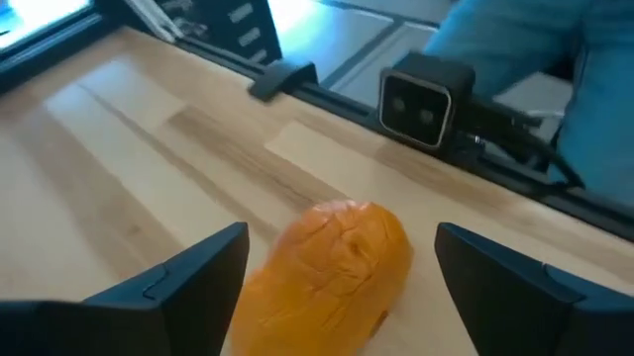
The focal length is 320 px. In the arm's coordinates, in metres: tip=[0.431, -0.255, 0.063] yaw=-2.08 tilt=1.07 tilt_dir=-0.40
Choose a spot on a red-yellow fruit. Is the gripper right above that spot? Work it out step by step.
Red-yellow fruit: at (322, 292)
Where the gripper would land: (357, 268)
Error right in the picture ≈ -0.014 m
Error up in the picture ≈ -0.008 m
Picture right, in the arm's axes = (cos(yaw), sin(yaw)) = (cos(-2.08), sin(-2.08)) = (-0.487, -0.873)
Picture up, in the arm's axes = (-sin(yaw), cos(yaw)) = (0.873, -0.487)
Move = error right × picture right + error up × picture up = -0.014 × (-0.487, -0.873) + (-0.008) × (0.873, -0.487) = (0.000, 0.016) m
New position = tip + move = (0.431, -0.255) + (0.000, 0.016) = (0.431, -0.239) m
Distance to move = √(0.000² + 0.016²) = 0.016 m
Lined up (within 0.02 m)? 0.016 < 0.02, so yes
